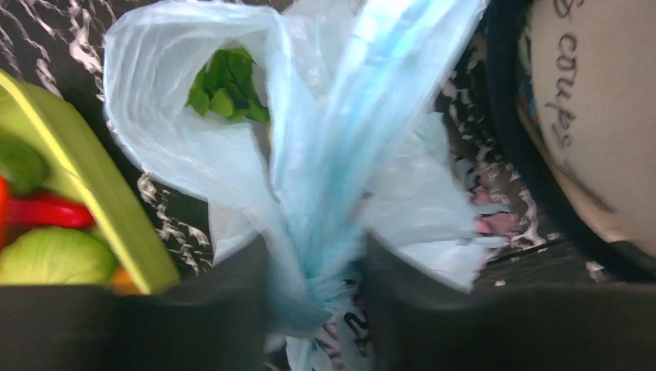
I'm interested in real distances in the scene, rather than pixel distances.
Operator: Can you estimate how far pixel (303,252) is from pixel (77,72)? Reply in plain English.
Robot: ~36.3 centimeters
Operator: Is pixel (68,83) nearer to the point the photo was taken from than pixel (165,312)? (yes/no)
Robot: no
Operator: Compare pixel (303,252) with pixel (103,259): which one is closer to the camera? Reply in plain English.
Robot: Pixel (303,252).
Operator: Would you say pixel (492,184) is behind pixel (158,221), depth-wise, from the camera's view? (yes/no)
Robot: no
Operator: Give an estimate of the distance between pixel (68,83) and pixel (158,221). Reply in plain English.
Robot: Just about 17.1 centimeters.
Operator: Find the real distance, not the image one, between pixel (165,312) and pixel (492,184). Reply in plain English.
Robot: Roughly 33.1 centimeters in a straight line.
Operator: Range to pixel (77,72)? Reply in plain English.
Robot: Its depth is about 34.1 centimeters.
